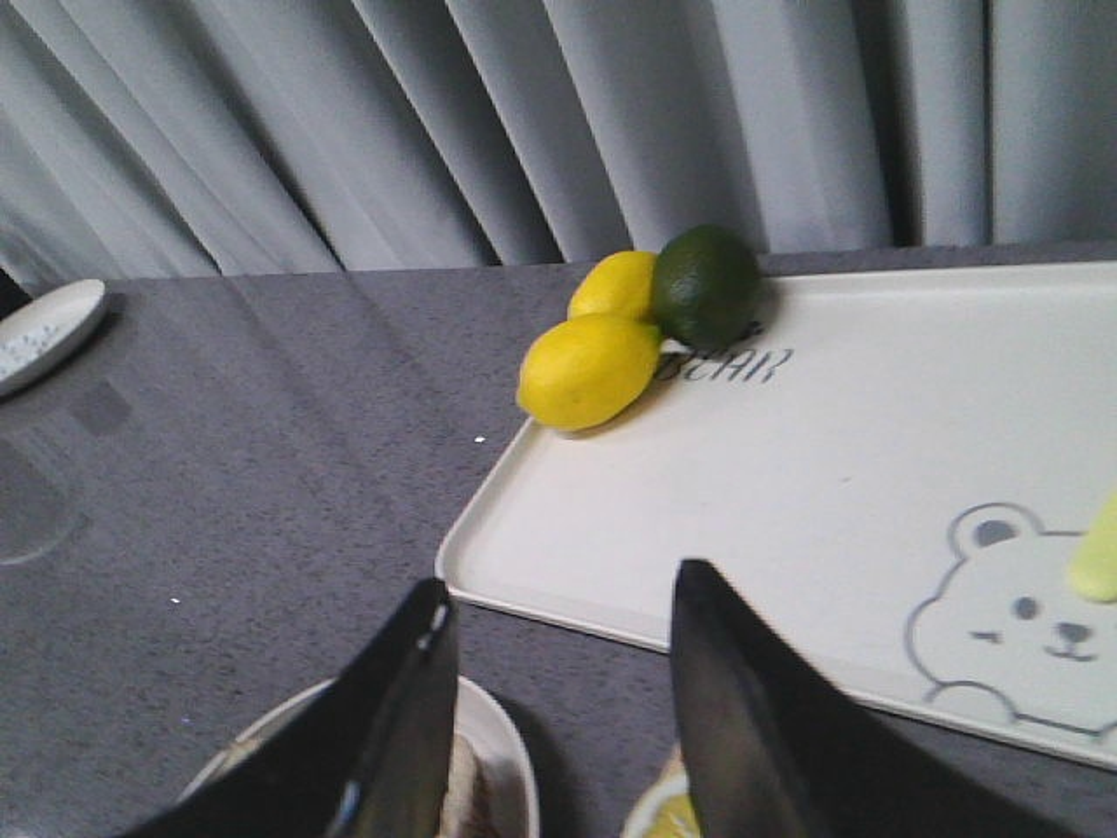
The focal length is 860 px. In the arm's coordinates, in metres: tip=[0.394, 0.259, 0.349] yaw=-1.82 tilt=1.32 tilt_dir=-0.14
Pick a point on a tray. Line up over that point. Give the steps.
Tray: at (890, 463)
Where the gripper would land: below the image
Gap right in the image ≈ 0.072 m
Gap up in the image ≈ 0.239 m
Image right, in the arm's axes = (cos(yaw), sin(yaw)) = (cos(-1.82), sin(-1.82)) = (-0.247, -0.969)
Image up, in the arm's axes = (-sin(yaw), cos(yaw)) = (0.969, -0.247)
Move = gap right × image right + gap up × image up = 0.072 × (-0.247, -0.969) + 0.239 × (0.969, -0.247) = (0.214, -0.129) m
Target = tip + move = (0.394, 0.259) + (0.214, -0.129) = (0.608, 0.130) m
Distance to move = √(0.214² + (-0.129)²) = 0.250 m
Lined up before the move (within 0.02 m)? 0.250 ≥ 0.02, so no
